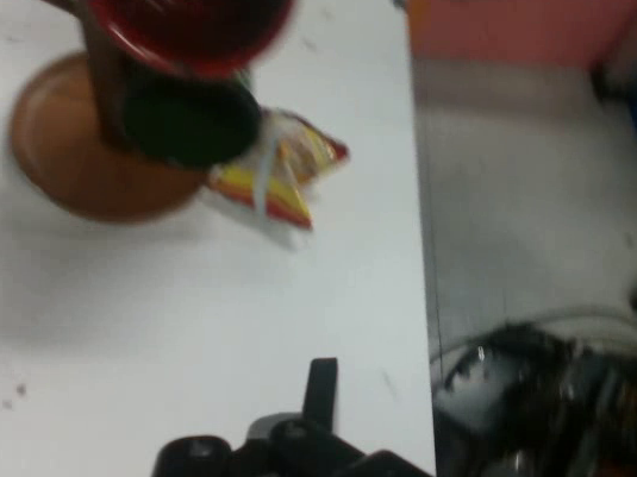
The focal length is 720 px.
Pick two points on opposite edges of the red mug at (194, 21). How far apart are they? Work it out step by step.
True span: about 8.4 cm
Opposite edges: (99, 21), (286, 21)
Span in the image = 286 - 99 = 187 px
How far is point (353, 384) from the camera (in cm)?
50.9
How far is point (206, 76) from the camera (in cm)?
34.8
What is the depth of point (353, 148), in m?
0.596
